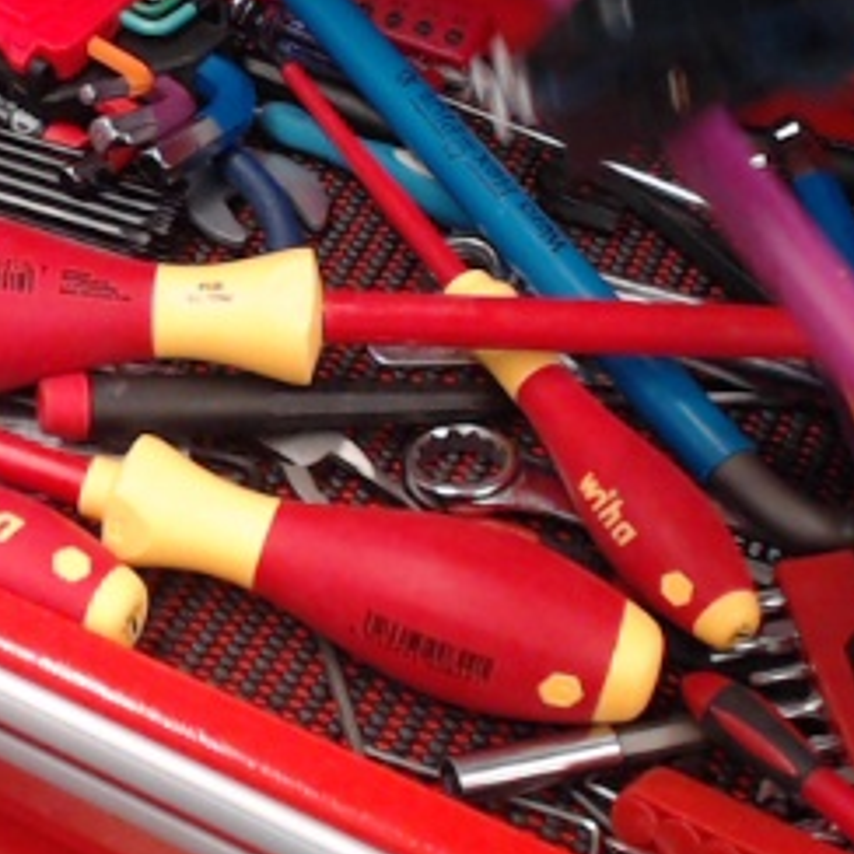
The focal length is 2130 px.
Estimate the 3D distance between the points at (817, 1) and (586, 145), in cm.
6.2
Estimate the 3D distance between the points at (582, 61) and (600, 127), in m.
0.06
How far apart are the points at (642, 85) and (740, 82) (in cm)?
1.5
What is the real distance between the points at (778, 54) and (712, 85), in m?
0.04
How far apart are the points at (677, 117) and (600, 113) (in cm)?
3.0
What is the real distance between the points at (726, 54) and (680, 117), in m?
0.01
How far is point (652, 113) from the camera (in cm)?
32.8
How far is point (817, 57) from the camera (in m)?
0.34
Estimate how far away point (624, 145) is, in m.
0.34
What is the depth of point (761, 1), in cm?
30.6
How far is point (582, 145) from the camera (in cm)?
35.9
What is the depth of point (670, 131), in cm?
32.8
